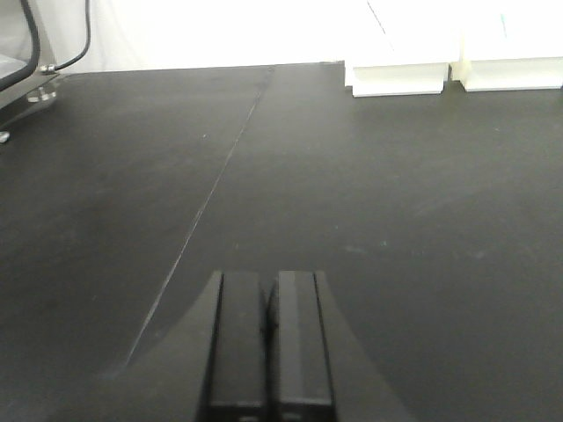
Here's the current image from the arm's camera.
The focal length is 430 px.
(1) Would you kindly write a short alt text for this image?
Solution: A gripper reaches over a mostly empty dark surface, with white box-like objects at the far edge.
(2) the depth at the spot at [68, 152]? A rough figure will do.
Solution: about 23in
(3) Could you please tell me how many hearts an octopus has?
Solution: An octopus has three hearts.
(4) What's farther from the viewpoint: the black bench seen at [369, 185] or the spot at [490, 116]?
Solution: the spot at [490, 116]
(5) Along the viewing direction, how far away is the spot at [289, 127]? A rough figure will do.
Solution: about 23in
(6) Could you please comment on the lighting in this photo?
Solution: The light is bright toward the back, where the white areas look washed out, while the foreground is darker.
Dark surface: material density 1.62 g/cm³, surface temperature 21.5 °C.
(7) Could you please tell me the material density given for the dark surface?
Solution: 1.62 g/cm³
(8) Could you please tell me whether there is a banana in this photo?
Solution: No, there isn't.
